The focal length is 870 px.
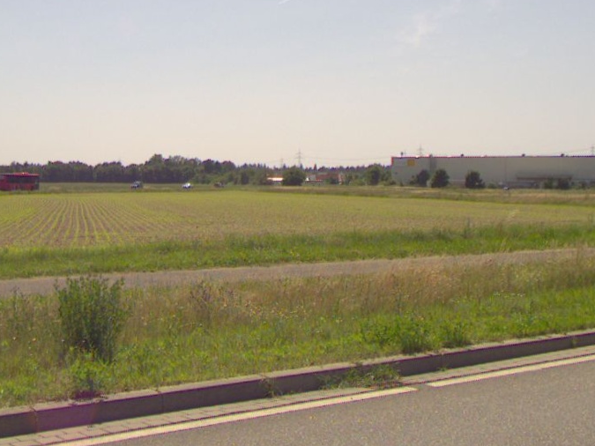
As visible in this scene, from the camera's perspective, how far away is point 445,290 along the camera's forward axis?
11807 millimetres

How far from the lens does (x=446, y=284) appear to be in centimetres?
1190

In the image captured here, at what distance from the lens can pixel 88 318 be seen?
7357mm

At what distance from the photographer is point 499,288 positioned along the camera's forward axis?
1230cm

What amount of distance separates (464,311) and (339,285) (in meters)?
1.68

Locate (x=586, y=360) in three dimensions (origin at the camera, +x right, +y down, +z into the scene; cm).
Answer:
(249, 116, 859)

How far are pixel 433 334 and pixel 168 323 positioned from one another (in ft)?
8.27

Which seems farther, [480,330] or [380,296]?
[380,296]

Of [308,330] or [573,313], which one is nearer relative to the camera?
[308,330]

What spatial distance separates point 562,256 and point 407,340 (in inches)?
234

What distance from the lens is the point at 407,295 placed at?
1132 cm

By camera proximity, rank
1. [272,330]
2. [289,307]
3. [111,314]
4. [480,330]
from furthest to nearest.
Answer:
[289,307]
[480,330]
[272,330]
[111,314]

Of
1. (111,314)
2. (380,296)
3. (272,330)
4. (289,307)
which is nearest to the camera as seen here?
(111,314)

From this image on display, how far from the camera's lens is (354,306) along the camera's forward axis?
10.5 meters

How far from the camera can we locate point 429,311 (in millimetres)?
10137

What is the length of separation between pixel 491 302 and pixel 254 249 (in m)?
7.96

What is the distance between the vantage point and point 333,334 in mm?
8699

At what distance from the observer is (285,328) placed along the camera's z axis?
8784mm

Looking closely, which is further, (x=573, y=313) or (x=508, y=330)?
(x=573, y=313)

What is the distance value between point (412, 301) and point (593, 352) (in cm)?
244

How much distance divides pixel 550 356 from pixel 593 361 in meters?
0.39

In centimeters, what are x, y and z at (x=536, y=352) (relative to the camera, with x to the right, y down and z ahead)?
(218, 115, 903)

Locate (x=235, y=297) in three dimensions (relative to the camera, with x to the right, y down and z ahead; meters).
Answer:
(-0.73, 0.81, 10.06)
